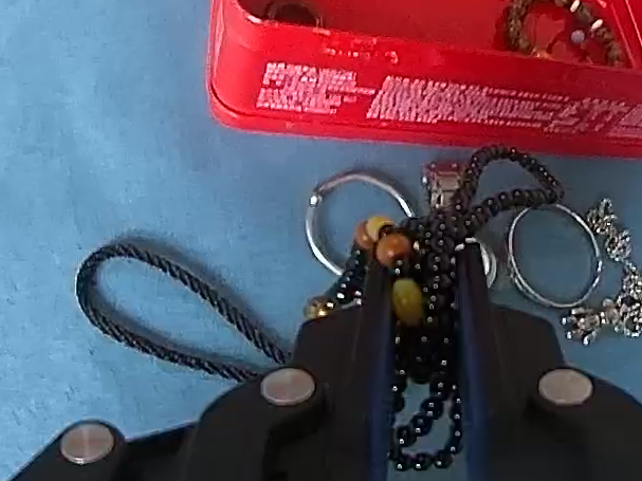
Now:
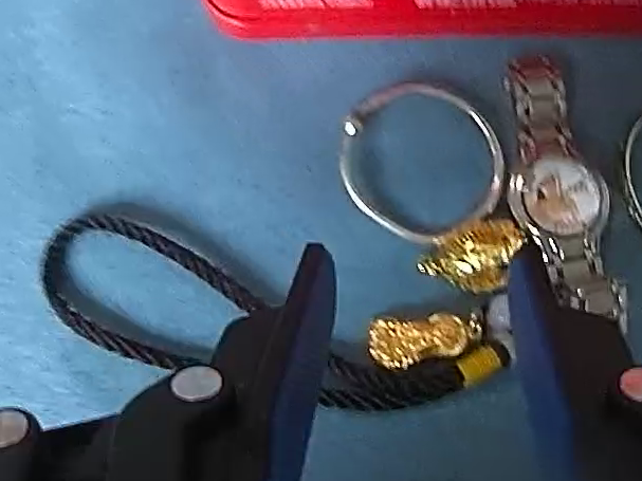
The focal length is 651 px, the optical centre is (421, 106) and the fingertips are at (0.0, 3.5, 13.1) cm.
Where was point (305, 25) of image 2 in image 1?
[283, 123]
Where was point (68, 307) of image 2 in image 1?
[98, 313]
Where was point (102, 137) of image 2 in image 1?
[124, 187]
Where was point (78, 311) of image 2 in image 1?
[107, 316]
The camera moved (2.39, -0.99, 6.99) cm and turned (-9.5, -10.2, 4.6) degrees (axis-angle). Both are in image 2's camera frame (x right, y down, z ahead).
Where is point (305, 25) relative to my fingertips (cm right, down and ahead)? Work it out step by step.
Same point in image 1: (283, 123)
Lens distortion: small
With the camera's turn undone = (283, 123) rotated by (9.5, 10.2, -4.6) degrees = (398, 21)
Shift in x = 398 − 305 = 93 px
Pixels from centre = 398 − 421 = -23 px
Depth = (focal length × move right − pixels from centre × move ahead) / shift = (651 × 2.39 − (-23) × 6.99) / 93 = (1555.89 − (-160.77)) / 93 = 1716.66 / 93 = 18.5 cm
Right of the camera = (x − centre x) × depth / focal length = (305 − 421) × 18.5 / 651 = -3.3 cm
Down from the camera = (y − centre y) × depth / focal length = (25 − 106) × 18.5 / 651 = -2.3 cm
Offset = (right, down, depth) − fingertips = (-3.3, -2.3, 18.5) − (0.0, 3.5, 13.1) = (-3.3, -5.8, 5.4) cm
Between the fingers? no
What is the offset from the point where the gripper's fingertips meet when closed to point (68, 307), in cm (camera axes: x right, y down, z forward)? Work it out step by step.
Same point in image 1: (98, 313)
Lens distortion: large, but it mostly cancels out here
With the camera's turn undone = (98, 313) rotated by (9.5, 10.2, -4.6) degrees = (253, 208)
Shift in x = 253 − 68 = 185 px
Pixels from centre = 253 − 421 = -168 px
Depth = (focal length × move right − pixels from centre × move ahead) / shift = (651 × 2.39 − (-168) × 6.99) / 185 = (1555.89 − (-1174.32)) / 185 = 2730.21 / 185 = 14.8 cm
Right of the camera ≈ -9.4 cm
Down from the camera ≈ 5.3 cm
Offset = (right, down, depth) − fingertips = (-9.4, 5.3, 14.8) − (0.0, 3.5, 13.1) = (-9.4, 1.8, 1.7) cm
Between the fingers? no
